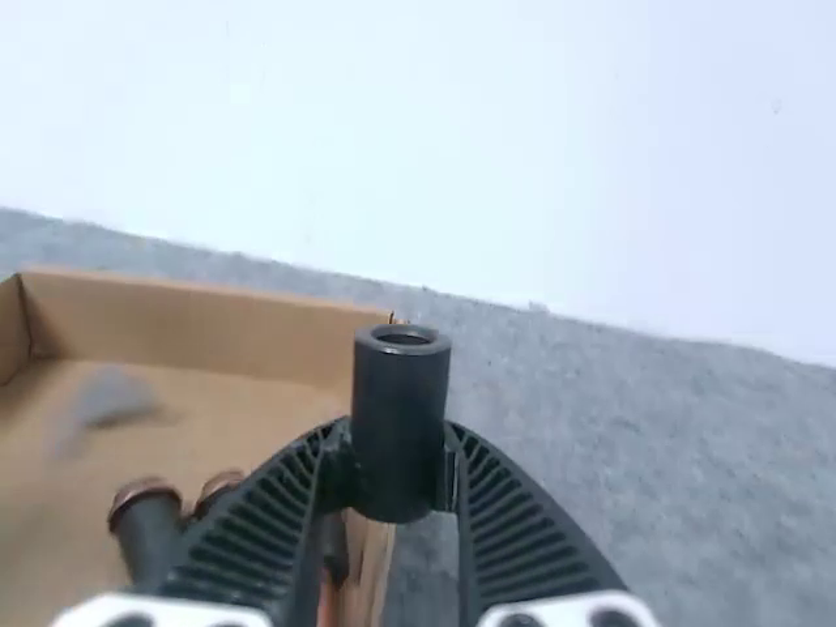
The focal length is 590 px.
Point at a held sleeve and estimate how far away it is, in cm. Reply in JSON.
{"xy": [399, 405], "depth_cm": 10.7}
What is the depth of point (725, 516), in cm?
22.5
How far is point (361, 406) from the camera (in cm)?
11.0
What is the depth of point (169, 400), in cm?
24.7
